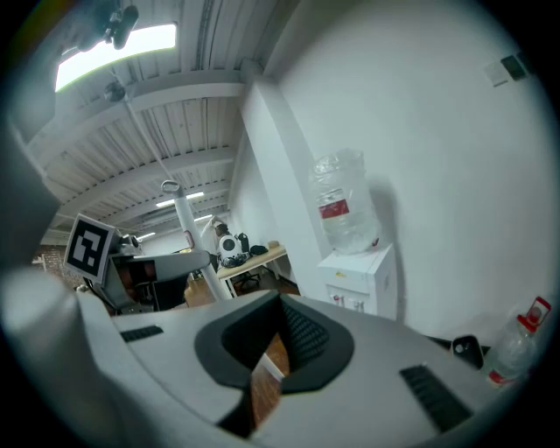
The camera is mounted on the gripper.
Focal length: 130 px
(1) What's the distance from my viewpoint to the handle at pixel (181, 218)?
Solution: approximately 6.8 in
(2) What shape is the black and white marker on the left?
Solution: Roughly square
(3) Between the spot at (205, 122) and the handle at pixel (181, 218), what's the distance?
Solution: approximately 101.6 in
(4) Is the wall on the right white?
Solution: Yes, the wall on the right is white.
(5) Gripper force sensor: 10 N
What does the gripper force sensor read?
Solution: The gripper force sensor reads 10 N.
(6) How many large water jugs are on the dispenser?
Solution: There is one large jug on the dispenser.
